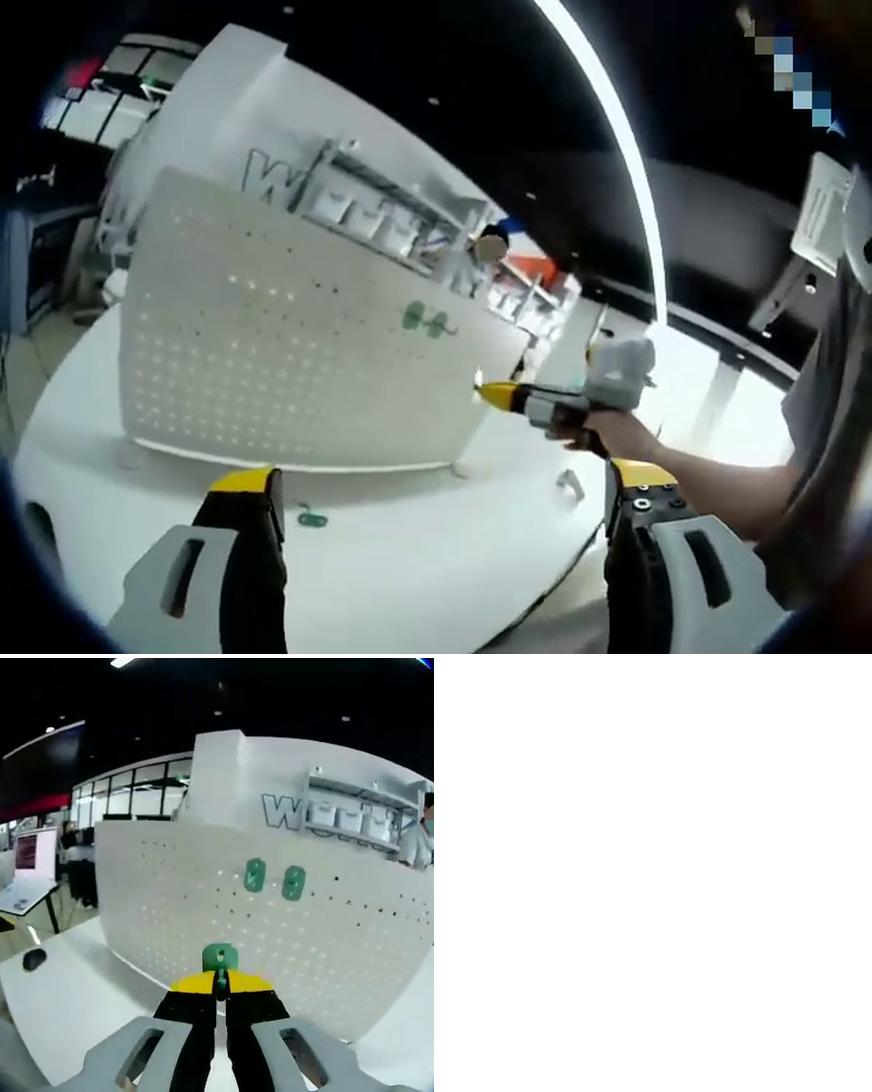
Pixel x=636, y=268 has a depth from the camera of 3.394m.
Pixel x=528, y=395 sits 0.291m from the camera.
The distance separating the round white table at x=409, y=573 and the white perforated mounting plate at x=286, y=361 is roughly 0.343m.
